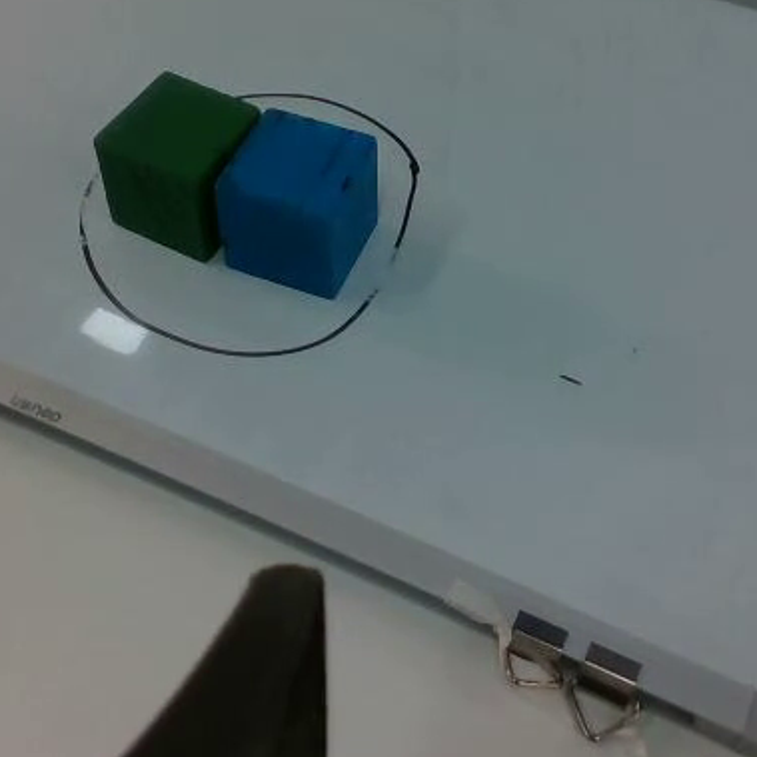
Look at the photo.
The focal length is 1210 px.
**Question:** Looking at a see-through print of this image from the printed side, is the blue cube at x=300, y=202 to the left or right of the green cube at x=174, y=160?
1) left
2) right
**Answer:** 2

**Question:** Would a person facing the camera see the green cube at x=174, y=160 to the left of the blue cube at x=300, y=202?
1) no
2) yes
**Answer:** 1

